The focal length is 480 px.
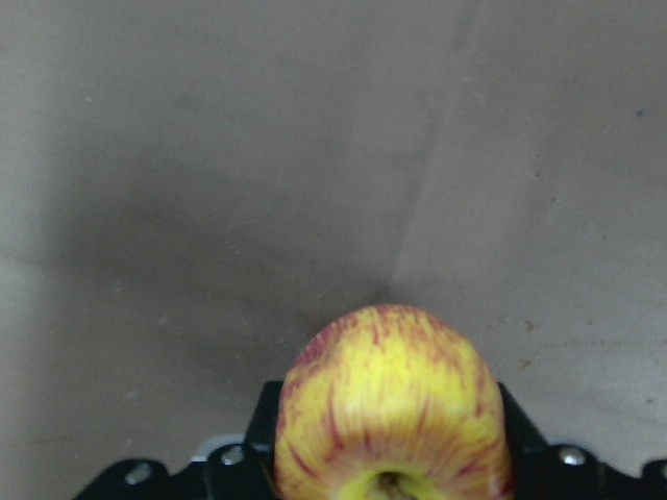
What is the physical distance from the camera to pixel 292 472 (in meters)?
0.11

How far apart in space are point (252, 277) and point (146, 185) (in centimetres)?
4.4

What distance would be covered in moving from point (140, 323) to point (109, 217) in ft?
0.12

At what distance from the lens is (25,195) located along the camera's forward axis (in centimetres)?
15.3

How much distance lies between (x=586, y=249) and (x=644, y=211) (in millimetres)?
22

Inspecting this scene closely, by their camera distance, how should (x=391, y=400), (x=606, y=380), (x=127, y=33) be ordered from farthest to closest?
(x=606, y=380)
(x=127, y=33)
(x=391, y=400)

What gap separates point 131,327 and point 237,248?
0.148 ft

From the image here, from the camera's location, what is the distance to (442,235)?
15.8cm

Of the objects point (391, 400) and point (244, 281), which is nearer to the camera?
point (391, 400)

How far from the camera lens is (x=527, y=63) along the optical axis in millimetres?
149

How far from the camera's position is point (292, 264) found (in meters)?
0.16

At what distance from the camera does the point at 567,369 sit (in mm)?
168

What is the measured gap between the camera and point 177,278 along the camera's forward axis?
6.26 inches

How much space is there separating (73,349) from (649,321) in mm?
197

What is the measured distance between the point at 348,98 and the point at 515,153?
56 millimetres

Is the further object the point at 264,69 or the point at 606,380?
the point at 606,380

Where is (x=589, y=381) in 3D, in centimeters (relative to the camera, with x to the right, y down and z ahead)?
(8.9, 4.6, 16.9)

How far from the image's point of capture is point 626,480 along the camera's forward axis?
0.11 m

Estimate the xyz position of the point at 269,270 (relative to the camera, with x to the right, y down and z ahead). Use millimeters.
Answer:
(-22, 6, 159)

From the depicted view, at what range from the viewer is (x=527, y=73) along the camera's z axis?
0.15 meters

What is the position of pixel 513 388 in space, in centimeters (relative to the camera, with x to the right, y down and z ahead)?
(6.2, 4.8, 16.9)

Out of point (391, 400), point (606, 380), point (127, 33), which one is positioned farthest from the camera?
point (606, 380)
